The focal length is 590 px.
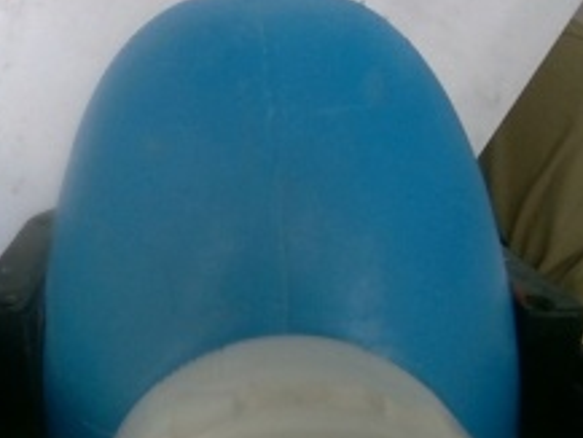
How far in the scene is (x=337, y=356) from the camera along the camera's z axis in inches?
2.52

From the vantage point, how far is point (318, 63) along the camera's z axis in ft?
0.27

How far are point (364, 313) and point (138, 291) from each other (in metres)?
0.03

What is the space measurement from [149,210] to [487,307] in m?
0.04

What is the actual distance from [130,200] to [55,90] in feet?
0.92

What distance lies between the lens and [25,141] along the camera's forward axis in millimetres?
323

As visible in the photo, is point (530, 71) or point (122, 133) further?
point (530, 71)

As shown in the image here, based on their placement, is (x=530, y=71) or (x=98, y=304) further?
(x=530, y=71)

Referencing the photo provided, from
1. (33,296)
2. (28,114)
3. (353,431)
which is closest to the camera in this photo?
(353,431)

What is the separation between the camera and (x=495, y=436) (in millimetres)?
78

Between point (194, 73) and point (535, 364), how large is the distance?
6.0 cm

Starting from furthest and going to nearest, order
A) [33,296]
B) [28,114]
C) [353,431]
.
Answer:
[28,114]
[33,296]
[353,431]

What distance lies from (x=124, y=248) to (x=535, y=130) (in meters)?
0.44

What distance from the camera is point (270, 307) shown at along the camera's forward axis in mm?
69

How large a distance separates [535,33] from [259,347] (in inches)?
12.82

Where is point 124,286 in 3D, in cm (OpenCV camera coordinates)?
(-2.1, 0.8, 7.0)

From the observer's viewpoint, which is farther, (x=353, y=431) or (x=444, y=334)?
(x=444, y=334)

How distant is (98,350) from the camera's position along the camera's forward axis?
2.72 inches

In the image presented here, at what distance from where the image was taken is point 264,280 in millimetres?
70

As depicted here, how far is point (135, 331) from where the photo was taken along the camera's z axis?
6.9 cm

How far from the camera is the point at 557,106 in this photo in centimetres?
45.5

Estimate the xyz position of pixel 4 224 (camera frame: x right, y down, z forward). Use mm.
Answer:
(-175, 4, 331)

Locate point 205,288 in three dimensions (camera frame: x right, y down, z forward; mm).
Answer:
(-11, 8, 69)
